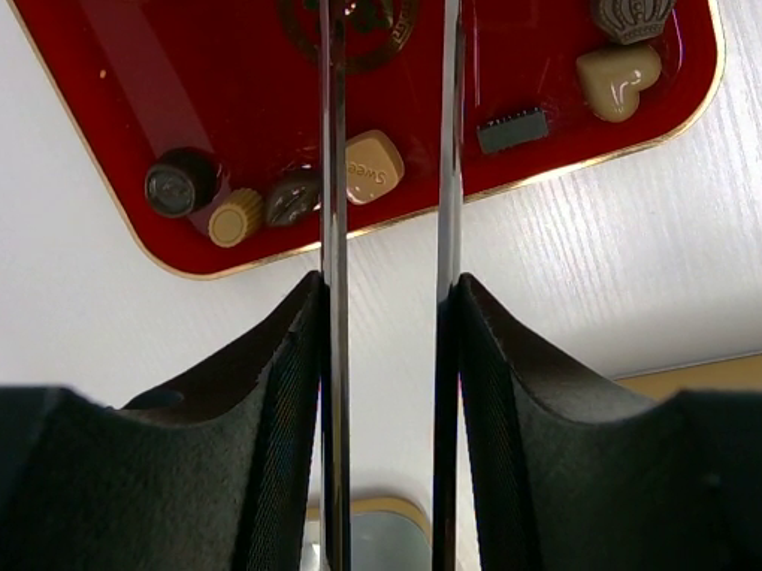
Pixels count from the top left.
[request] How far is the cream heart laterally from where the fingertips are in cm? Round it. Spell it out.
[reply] right: eight centimetres
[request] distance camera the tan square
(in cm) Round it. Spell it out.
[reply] twenty-three centimetres
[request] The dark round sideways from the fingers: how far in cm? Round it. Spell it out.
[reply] left: nine centimetres
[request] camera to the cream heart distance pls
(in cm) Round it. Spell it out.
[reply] twenty-one centimetres
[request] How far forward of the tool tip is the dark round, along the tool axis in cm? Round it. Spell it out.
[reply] eight centimetres
